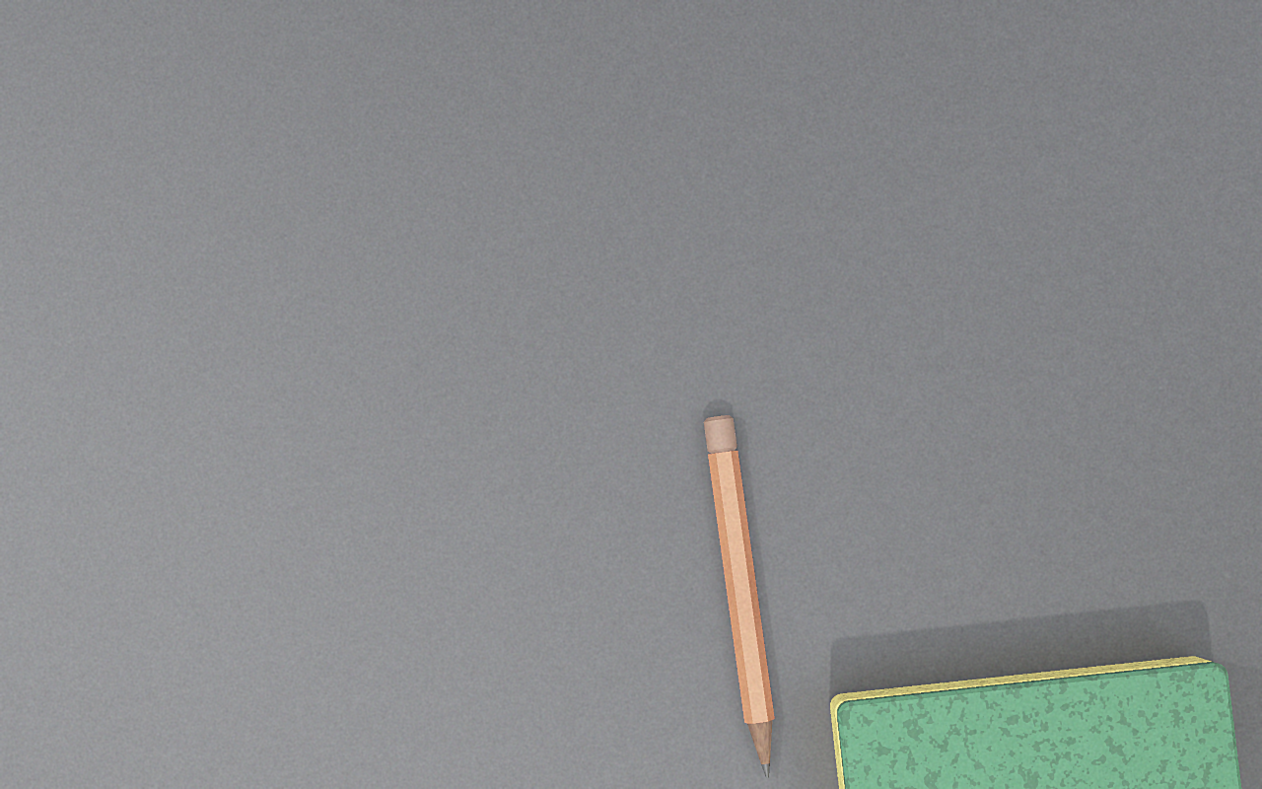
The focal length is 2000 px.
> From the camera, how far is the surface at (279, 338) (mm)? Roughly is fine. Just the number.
554
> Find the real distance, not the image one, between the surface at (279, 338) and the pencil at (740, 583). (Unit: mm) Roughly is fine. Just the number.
144
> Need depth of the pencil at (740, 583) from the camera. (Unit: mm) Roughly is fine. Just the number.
543
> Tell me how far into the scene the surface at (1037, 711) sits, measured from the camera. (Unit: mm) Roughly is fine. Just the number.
525
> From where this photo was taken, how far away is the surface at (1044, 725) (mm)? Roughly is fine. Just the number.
525
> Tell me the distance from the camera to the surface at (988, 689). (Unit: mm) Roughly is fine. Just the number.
526
